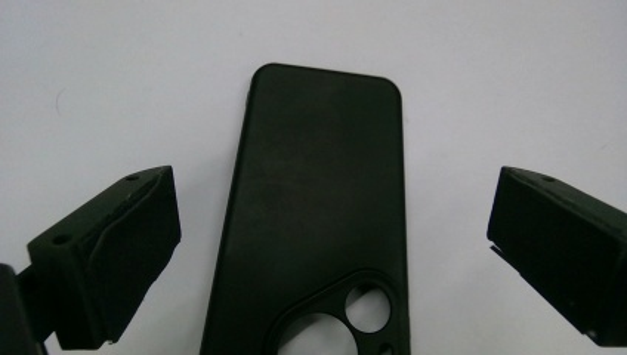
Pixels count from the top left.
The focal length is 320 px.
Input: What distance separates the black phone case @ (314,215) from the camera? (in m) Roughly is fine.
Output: 0.14 meters.
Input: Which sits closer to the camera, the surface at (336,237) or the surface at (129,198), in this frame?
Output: The surface at (129,198).
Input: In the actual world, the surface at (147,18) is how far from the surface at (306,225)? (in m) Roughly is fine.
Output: 0.15 meters.
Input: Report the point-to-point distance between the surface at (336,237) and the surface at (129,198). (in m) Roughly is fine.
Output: 0.08 meters.
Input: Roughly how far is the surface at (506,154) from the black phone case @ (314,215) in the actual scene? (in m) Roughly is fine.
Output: 0.11 meters.
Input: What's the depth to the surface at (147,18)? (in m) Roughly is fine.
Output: 0.18 meters.
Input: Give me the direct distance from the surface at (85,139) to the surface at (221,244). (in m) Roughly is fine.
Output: 0.09 meters.
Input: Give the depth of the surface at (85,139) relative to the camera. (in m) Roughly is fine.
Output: 0.15 meters.
